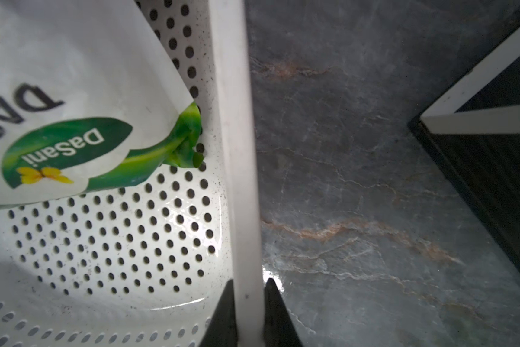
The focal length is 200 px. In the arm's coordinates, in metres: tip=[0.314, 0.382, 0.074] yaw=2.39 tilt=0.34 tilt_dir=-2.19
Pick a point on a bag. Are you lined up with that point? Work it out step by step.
Bag: pixel (76, 108)
Going straight down, the gripper lands at: (249, 292)
Offset right in the image ≈ -0.065 m
Offset up in the image ≈ 0.076 m
Image right, in the arm's axes = (cos(yaw), sin(yaw)) = (cos(2.39), sin(2.39)) = (-0.731, 0.683)
Image up, in the arm's axes = (-sin(yaw), cos(yaw)) = (-0.683, -0.731)
Move = offset right × image right + offset up × image up = -0.065 × (-0.731, 0.683) + 0.076 × (-0.683, -0.731) = (-0.004, -0.100) m
Target = tip + move = (0.314, 0.382) + (-0.004, -0.100) = (0.310, 0.282) m
Length of the move = √((-0.004)² + (-0.100)²) = 0.100 m
Lined up (within 0.02 m)? 0.100 ≥ 0.02, so no
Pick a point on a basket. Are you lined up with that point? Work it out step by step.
Basket: pixel (93, 277)
Going straight down, the gripper lands at: (249, 292)
Offset right in the image ≈ -0.136 m
Offset up in the image ≈ -0.038 m (as if seen from straight overhead; perspective puts the point's pixel above the landing spot)
Image right, in the arm's axes = (cos(yaw), sin(yaw)) = (cos(2.39), sin(2.39)) = (-0.731, 0.683)
Image up, in the arm's axes = (-sin(yaw), cos(yaw)) = (-0.683, -0.731)
Move = offset right × image right + offset up × image up = -0.136 × (-0.731, 0.683) + (-0.038) × (-0.683, -0.731) = (0.125, -0.065) m
Target = tip + move = (0.314, 0.382) + (0.125, -0.065) = (0.439, 0.317) m
Length of the move = √(0.125² + (-0.065)²) = 0.141 m
Lined up (within 0.02 m)? 0.141 ≥ 0.02, so no
